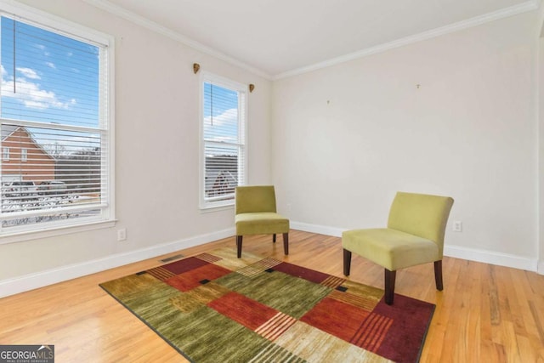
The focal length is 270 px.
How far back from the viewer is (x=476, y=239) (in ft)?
10.0

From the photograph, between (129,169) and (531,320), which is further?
(129,169)

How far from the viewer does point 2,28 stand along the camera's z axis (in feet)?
7.07

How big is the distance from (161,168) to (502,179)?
12.6 feet

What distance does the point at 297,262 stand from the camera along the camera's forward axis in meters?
3.06

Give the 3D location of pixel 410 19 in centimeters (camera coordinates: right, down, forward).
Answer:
(153, -179, 297)

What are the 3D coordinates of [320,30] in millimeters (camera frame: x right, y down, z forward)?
(581, -1799, 3197)

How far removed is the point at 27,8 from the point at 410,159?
4.17 m

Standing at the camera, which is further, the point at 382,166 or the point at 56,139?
the point at 382,166

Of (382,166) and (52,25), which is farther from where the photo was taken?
(382,166)

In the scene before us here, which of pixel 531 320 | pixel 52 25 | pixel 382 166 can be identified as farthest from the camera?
pixel 382 166

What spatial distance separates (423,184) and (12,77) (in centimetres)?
429

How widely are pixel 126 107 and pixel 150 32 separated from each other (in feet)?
3.08

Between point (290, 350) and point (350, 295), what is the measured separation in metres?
0.88

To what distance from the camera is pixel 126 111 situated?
289cm

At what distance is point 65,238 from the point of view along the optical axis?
2.51 metres

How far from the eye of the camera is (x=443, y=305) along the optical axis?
2.09 meters

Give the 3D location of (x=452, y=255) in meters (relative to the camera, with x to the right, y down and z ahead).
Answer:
(2.15, 0.88, 3.20)

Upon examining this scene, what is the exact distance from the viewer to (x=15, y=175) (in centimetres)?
225

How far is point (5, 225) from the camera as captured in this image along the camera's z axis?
2.23 metres

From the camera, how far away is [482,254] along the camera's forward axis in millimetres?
3020

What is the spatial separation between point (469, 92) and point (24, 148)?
14.6 feet

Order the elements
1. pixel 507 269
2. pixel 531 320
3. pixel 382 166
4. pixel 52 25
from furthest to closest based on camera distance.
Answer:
pixel 382 166 → pixel 507 269 → pixel 52 25 → pixel 531 320
